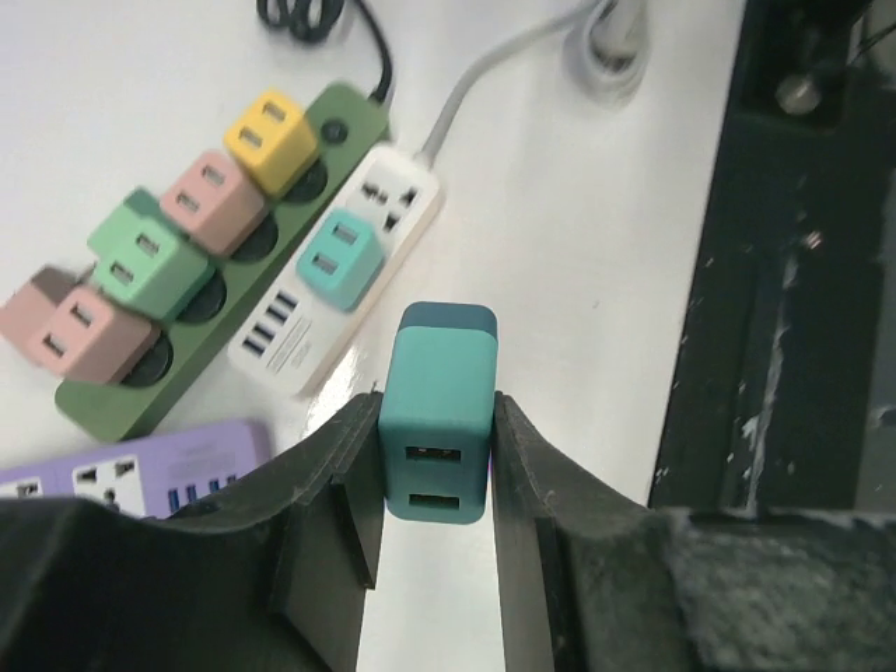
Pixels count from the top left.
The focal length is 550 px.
Q1. Can you estimate how wide the yellow plug at pixel 272,140 actually is? No need to be exact.
A1. about 44 mm

Q2. Between the teal adapter at pixel 437,409 and the yellow plug at pixel 272,140, how far is it? No need to be exact.
A2. about 210 mm

Q3. Depth comparison between the yellow plug at pixel 272,140 and the green power strip at pixel 350,125: which is farther?
A3. the green power strip

Q4. how wide is the teal adapter at pixel 437,409, more than 10 mm? Yes or no?
A4. yes

Q5. wondering how long the teal adapter at pixel 437,409 is
No need to be exact.
A5. about 56 mm

